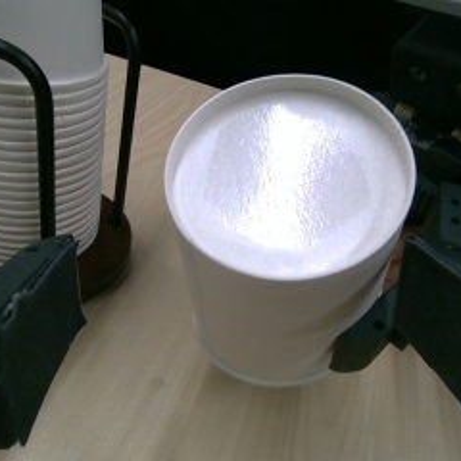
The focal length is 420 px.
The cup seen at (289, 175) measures 4.5 cm across.
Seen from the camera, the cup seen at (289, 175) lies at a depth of 9.3 cm.
